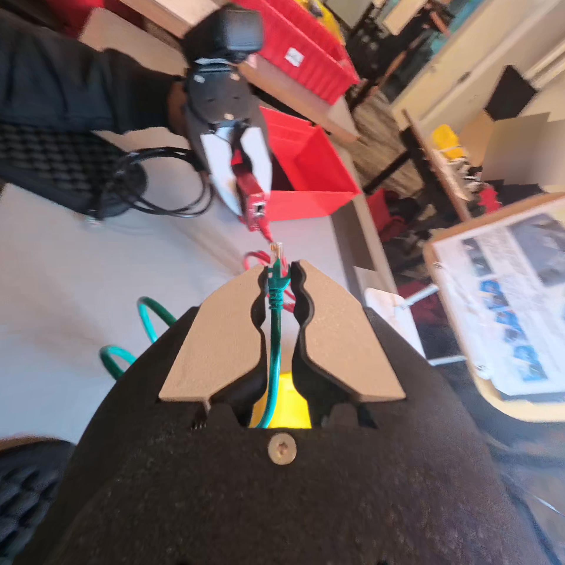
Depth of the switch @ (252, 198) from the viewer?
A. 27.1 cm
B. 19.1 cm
A. 27.1 cm

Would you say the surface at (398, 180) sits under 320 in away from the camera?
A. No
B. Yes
B. Yes

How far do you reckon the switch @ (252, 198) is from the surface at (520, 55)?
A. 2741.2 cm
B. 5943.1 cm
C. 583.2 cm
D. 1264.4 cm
C. 583.2 cm

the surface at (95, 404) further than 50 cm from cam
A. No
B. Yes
A. No

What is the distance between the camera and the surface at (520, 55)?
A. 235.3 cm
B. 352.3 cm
B. 352.3 cm

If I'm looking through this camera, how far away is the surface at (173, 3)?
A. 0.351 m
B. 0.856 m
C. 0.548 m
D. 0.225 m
C. 0.548 m

